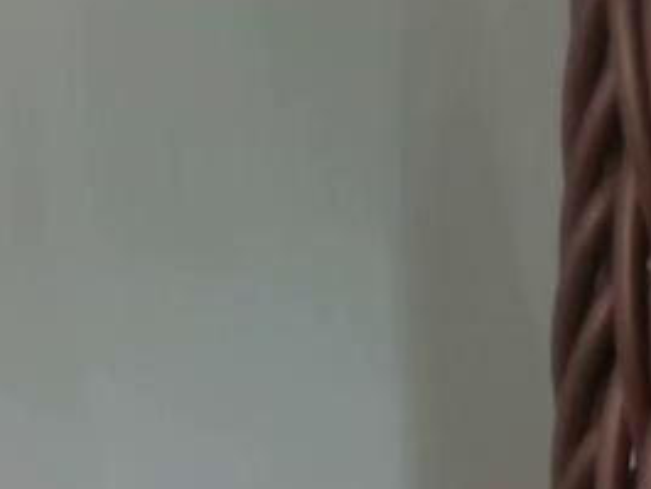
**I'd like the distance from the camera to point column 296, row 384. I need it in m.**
About 0.224 m.

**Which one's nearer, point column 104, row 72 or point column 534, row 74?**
Point column 104, row 72.

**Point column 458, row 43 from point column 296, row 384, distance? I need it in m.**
About 0.058 m.

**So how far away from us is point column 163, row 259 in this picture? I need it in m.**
About 0.211 m.

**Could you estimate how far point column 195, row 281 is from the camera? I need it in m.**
About 0.213 m.

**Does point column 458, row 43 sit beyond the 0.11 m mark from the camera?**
Yes.

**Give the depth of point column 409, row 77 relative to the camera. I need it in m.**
About 0.229 m.

